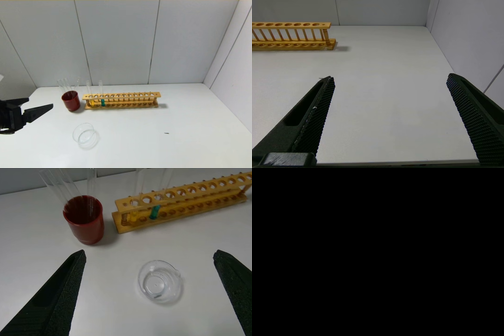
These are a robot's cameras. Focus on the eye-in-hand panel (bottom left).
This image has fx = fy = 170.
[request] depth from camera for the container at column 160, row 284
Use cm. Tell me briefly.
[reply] Maybe 39.2 cm.
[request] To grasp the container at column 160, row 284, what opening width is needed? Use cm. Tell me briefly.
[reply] Probably around 10.7 cm.
